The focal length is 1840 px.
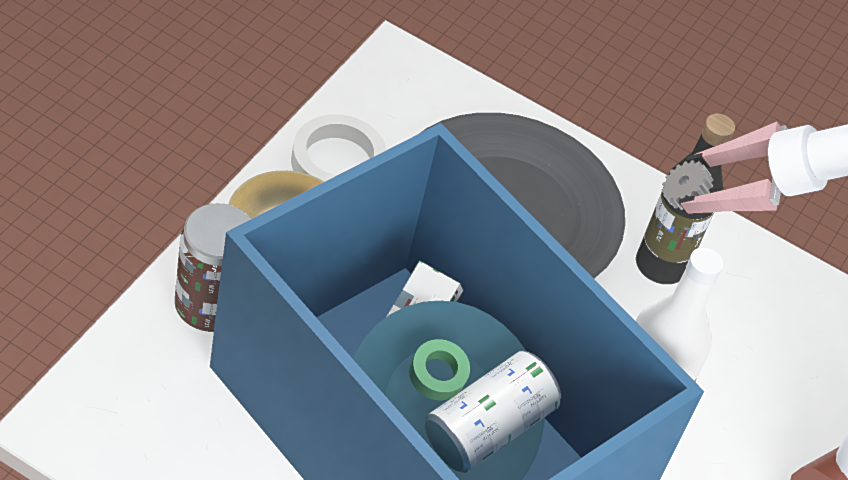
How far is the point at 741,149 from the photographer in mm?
1816

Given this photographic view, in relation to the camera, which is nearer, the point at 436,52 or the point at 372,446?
the point at 372,446

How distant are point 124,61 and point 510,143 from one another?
4.515ft

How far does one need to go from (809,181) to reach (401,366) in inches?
16.85

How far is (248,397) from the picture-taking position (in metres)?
1.819

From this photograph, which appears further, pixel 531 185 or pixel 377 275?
pixel 531 185

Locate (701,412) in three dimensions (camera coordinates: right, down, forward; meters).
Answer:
(0.290, 0.180, 1.927)

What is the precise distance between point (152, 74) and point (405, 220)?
1.505 meters

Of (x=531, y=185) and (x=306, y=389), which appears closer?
(x=306, y=389)

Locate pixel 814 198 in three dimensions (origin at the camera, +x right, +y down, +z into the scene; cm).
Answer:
(71.5, -7.6, 337.2)

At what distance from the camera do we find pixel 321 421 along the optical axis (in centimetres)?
170.8

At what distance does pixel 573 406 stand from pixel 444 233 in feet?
0.724

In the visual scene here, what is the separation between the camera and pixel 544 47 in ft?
11.498

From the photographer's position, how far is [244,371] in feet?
5.902

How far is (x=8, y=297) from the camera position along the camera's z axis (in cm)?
295.2

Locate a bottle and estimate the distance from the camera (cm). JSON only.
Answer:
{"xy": [676, 226], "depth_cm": 195.1}

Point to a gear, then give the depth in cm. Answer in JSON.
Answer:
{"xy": [687, 182], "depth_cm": 182.9}

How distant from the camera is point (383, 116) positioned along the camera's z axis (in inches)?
83.29

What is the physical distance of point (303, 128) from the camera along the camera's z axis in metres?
2.052
